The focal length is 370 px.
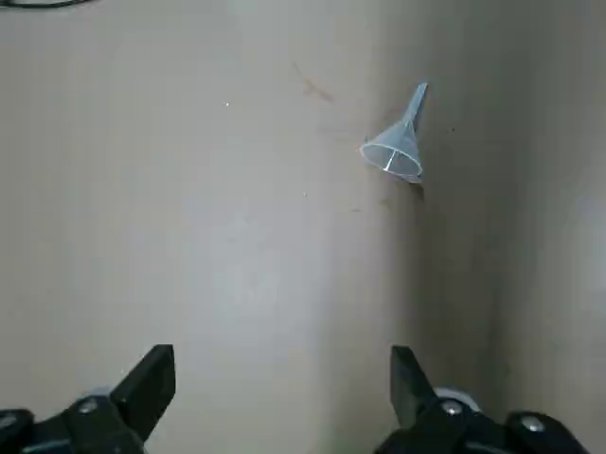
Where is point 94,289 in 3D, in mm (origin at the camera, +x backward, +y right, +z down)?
(-626, -361, 99)

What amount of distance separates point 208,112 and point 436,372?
553mm

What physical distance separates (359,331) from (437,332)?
0.413ft

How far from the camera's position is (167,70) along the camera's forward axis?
54.5cm

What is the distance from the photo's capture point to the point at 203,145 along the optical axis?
56.3 centimetres

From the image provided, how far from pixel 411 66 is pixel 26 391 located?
2.850ft

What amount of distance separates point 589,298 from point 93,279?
802 mm

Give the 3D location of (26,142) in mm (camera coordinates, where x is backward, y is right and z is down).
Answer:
(-584, -445, -145)

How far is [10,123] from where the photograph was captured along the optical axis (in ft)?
1.902

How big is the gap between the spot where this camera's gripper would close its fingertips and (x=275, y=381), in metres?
0.521

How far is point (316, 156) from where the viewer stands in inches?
21.73

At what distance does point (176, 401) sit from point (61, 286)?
0.940ft

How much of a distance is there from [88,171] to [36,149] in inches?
3.59

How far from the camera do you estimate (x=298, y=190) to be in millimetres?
564

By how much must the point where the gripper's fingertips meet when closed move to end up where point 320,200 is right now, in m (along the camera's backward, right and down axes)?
(-0.409, 0.033, -0.099)

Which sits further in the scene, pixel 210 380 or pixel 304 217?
pixel 210 380

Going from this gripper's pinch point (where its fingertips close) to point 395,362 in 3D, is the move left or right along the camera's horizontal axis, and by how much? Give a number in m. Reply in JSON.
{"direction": "right", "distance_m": 0.041}

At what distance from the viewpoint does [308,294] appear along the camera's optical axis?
596 mm

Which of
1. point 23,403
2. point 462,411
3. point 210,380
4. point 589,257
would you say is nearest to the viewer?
point 462,411

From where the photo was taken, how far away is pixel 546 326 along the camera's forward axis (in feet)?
1.887

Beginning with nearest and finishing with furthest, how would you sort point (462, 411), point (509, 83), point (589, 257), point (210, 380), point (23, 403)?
point (462, 411)
point (509, 83)
point (589, 257)
point (210, 380)
point (23, 403)

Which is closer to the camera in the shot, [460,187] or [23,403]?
[460,187]

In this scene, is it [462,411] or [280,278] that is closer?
[462,411]

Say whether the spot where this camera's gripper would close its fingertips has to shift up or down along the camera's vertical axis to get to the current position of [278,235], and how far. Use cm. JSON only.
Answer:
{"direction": "up", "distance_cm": 4.6}

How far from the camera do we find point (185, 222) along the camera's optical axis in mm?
589

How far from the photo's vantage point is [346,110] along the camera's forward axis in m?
0.536

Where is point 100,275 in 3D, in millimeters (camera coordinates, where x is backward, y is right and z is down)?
(-620, -346, 74)
